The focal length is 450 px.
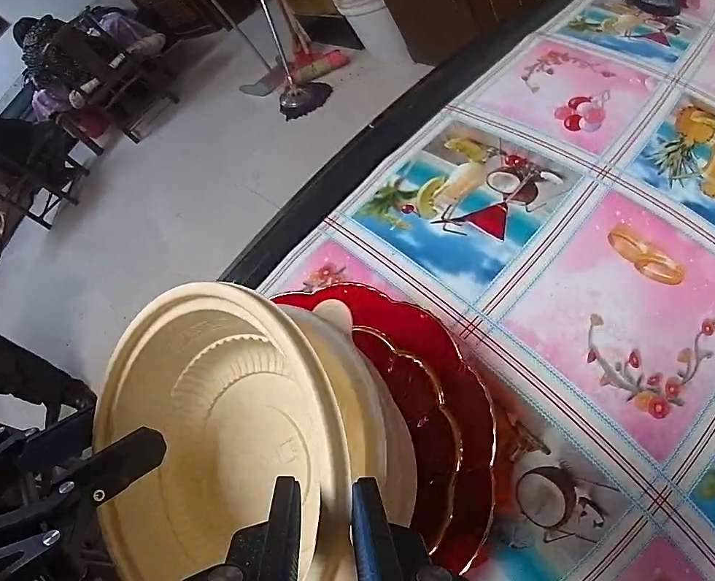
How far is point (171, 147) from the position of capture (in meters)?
2.352

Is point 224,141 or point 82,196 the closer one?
point 224,141

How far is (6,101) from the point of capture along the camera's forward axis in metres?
3.358

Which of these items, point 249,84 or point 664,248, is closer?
point 664,248

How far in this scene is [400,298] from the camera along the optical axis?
0.287 m

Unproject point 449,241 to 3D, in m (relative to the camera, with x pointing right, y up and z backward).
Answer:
(0.061, 0.034, -0.293)

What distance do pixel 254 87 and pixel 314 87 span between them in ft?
1.637

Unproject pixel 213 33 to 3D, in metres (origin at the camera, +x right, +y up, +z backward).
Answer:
(-1.136, 2.249, -3.241)

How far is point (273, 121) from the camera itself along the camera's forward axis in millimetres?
1955

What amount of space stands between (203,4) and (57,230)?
7.009 ft

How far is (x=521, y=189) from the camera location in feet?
0.953

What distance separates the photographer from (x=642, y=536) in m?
0.161

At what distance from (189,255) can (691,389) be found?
1764 mm

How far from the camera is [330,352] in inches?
6.06

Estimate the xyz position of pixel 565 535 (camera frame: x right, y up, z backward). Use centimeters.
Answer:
(10.5, -11.3, -17.8)

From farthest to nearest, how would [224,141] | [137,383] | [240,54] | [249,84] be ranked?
1. [240,54]
2. [249,84]
3. [224,141]
4. [137,383]

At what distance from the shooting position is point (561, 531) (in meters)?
0.180

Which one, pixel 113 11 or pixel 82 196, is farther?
pixel 113 11

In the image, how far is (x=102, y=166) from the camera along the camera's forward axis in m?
2.817

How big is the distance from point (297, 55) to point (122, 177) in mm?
1326

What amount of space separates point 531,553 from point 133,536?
0.624ft

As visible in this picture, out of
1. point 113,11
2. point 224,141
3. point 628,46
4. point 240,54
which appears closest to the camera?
point 628,46

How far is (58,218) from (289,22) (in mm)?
2195
